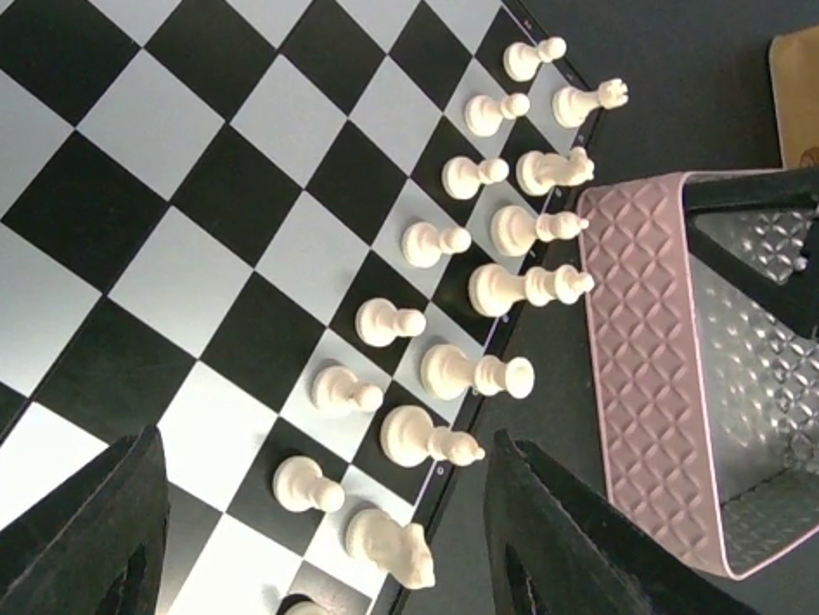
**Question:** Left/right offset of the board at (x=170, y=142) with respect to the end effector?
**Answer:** Left 0.046 meters

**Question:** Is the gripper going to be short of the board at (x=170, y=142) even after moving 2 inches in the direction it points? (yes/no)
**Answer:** Yes

